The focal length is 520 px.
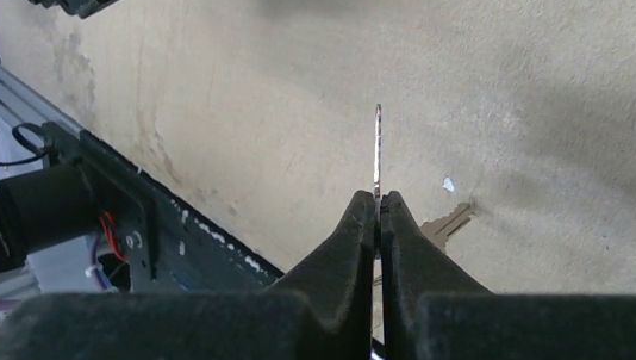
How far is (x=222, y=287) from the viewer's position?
35.7cm

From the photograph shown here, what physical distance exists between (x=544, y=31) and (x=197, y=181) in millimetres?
248

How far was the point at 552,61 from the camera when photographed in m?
0.15

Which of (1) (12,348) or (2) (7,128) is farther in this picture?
(2) (7,128)

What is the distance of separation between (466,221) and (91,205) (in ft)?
1.13

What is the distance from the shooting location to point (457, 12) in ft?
0.55

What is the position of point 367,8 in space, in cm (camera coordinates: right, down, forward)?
(1.9, -6.6, 19.6)

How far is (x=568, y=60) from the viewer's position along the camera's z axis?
0.14 meters

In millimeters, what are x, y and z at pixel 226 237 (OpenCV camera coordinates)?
(-56, 36, 336)

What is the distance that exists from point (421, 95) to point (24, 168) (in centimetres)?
56.1

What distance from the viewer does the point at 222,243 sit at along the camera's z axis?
339 mm

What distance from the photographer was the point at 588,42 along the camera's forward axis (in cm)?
13.9

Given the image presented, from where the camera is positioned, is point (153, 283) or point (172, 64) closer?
point (172, 64)

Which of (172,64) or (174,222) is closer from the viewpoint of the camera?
(172,64)

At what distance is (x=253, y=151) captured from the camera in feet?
0.94

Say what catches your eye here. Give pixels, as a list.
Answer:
- key [378,147]

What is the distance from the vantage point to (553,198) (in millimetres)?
162

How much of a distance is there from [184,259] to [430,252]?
1.030 ft
